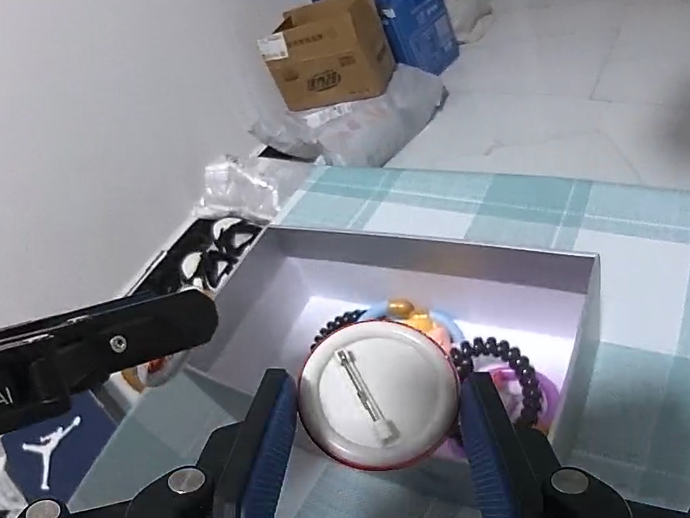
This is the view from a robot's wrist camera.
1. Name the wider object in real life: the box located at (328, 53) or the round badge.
The box
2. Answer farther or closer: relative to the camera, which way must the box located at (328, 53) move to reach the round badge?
Closer
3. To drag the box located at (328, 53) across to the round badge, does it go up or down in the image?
Down
